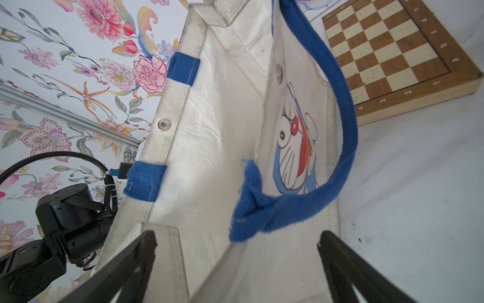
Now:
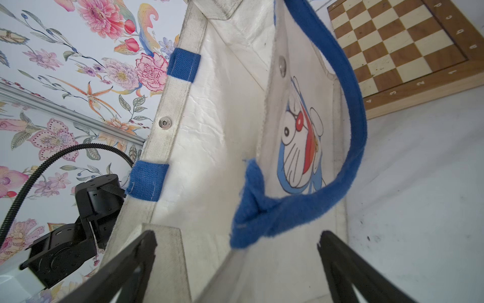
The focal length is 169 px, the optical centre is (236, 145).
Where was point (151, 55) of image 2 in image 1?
[149, 57]
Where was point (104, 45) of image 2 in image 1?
[102, 46]
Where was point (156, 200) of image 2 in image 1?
[154, 200]
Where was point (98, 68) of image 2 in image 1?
[95, 69]
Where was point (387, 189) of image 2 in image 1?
[378, 192]
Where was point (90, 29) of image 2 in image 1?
[88, 30]
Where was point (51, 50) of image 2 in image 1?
[48, 50]
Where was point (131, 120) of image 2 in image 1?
[126, 121]
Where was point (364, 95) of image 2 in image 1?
[355, 102]
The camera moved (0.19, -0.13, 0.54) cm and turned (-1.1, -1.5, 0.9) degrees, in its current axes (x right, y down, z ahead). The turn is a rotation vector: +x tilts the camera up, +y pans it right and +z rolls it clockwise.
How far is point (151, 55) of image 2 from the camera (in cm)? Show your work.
Same point in image 1: (149, 57)
Lens distortion: small, but non-square pixels can throw off triangulation
Depth by eye ≈ 54.4 cm
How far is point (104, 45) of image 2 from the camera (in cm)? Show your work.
Same point in image 1: (102, 46)
Lens distortion: small, but non-square pixels can throw off triangulation
Depth by eye ≈ 51.9 cm
